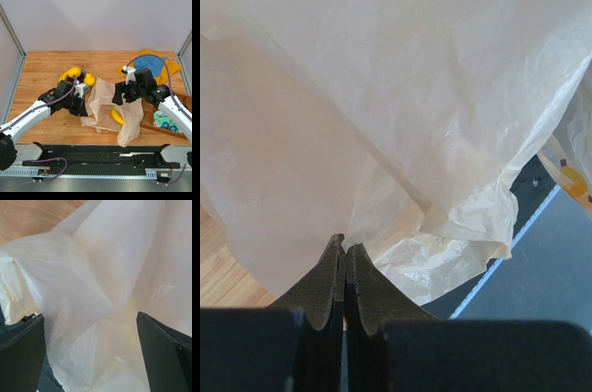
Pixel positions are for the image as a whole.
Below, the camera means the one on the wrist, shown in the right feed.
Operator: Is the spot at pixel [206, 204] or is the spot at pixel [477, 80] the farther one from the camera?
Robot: The spot at pixel [206, 204]
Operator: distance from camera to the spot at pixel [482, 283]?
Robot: 43.9 cm
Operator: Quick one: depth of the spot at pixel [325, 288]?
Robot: 8.6 cm
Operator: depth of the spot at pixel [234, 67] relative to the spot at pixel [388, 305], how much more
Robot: 11.6 cm
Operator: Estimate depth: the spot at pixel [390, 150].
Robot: 14.1 cm
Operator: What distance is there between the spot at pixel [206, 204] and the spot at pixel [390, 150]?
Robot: 13.7 cm
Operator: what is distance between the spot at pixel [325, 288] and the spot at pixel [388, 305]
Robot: 1.8 cm
